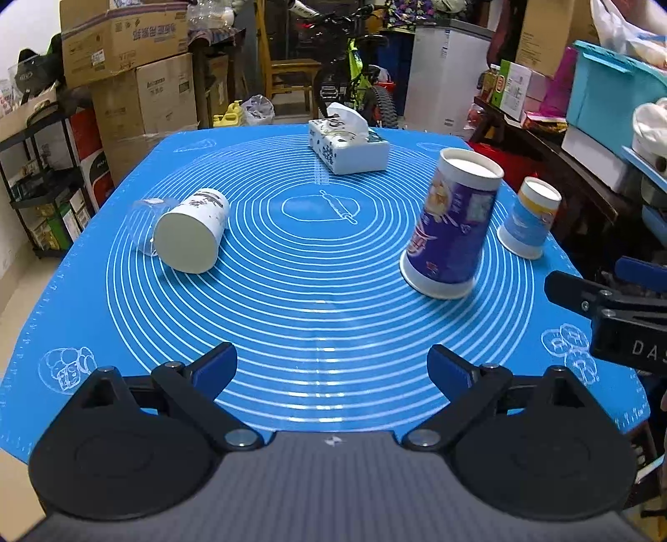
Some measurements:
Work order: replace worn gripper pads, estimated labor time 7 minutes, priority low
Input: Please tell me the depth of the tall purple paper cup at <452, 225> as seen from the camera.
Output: 0.238 metres
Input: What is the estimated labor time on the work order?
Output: 7 minutes
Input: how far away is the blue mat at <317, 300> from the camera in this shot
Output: 0.274 metres
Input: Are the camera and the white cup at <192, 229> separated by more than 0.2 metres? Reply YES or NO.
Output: YES
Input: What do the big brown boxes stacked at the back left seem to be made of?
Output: They seem to be made of cardboard.
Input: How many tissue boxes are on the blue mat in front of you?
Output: There is one tissue box on the blue mat.
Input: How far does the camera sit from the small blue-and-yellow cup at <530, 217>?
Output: 0.308 metres
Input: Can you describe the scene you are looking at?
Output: A table covered with a blue mat printed with white circles holds several cups and a tissue box. Behind it is a cluttered room with cardboard boxes, a bicycle, a wooden chair and storage items. Your black gripper is visible along the bottom edge.
